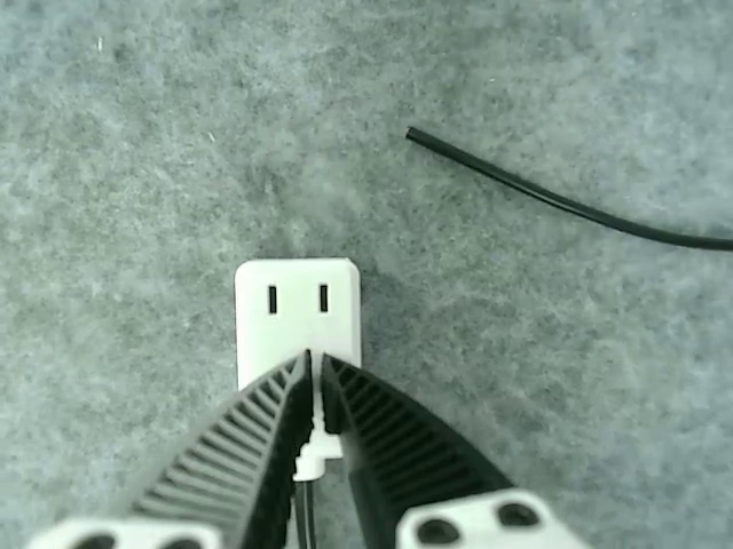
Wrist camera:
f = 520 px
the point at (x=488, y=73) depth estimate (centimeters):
14.4
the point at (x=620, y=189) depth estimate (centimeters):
14.7
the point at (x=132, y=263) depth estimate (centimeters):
13.9
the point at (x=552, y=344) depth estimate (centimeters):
14.7
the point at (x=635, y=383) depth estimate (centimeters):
14.9
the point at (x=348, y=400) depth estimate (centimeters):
10.8
